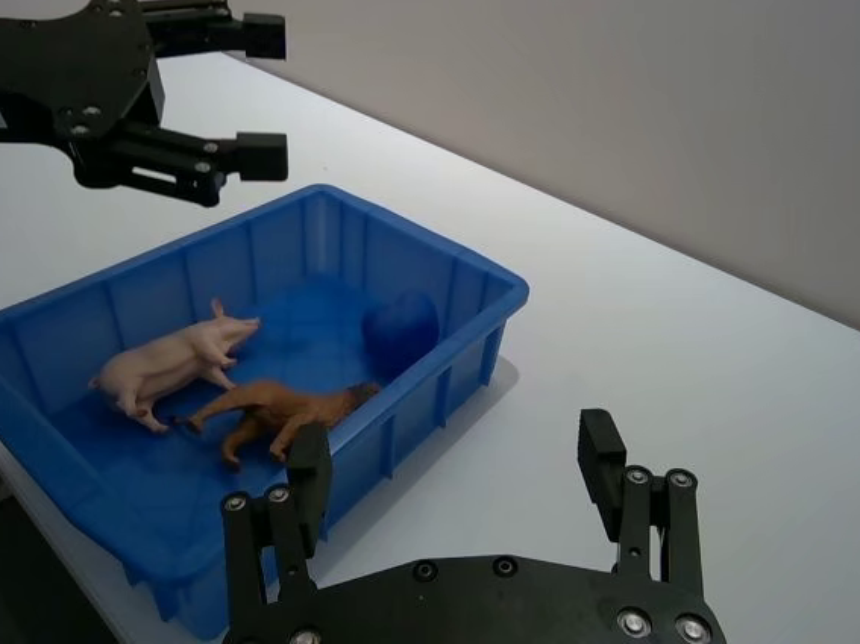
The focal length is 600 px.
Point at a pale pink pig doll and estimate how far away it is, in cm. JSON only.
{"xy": [147, 372], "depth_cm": 32.0}
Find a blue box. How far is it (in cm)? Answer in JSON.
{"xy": [310, 258], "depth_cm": 44.0}
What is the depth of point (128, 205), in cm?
51.0
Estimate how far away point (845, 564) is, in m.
0.30
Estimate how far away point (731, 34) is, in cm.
45.8
